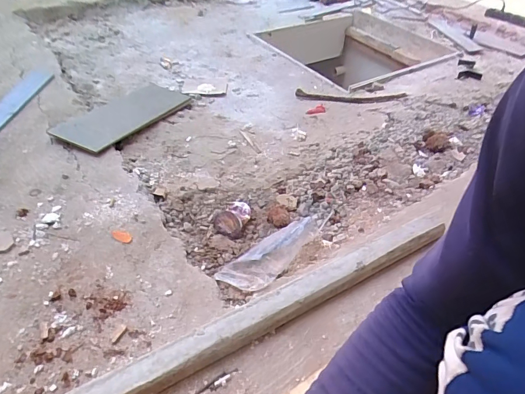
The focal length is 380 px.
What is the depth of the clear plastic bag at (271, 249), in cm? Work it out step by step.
Edge pixels: (229, 285), (328, 217)
Actual size ≈ 27.0 cm
Apparent size = sqrt((328 - 229)^2 + (285 - 217)^2) = 120 px
Distance = focal length * actual size / apparent size = 380 * 27.0 / 120 = 85.5 cm
